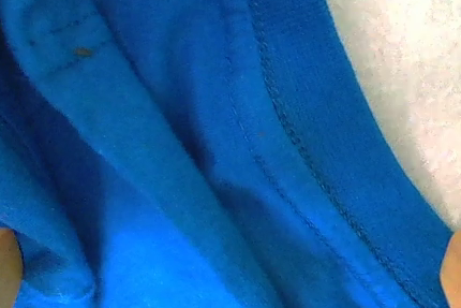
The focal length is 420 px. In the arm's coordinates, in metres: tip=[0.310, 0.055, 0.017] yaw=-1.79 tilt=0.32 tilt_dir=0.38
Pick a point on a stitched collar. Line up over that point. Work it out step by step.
Stitched collar: at (296, 121)
Spot straight below the gripper: (232, 249)
Gap right in the picture ≈ 0.013 m
Gap up in the picture ≈ 0.030 m
Picture right, in the arm's axes = (cos(yaw), sin(yaw)) = (cos(-1.79), sin(-1.79)) = (-0.217, -0.976)
Picture up, in the arm's axes = (-sin(yaw), cos(yaw)) = (0.976, -0.217)
Move = gap right × picture right + gap up × picture up = 0.013 × (-0.217, -0.976) + 0.030 × (0.976, -0.217) = (0.026, -0.019) m
New position = tip + move = (0.310, 0.055) + (0.026, -0.019) = (0.336, 0.036) m
Length of the move = √(0.026² + (-0.019)²) = 0.032 m
Lined up before the move (within 0.02 m)? 0.032 ≥ 0.02, so no
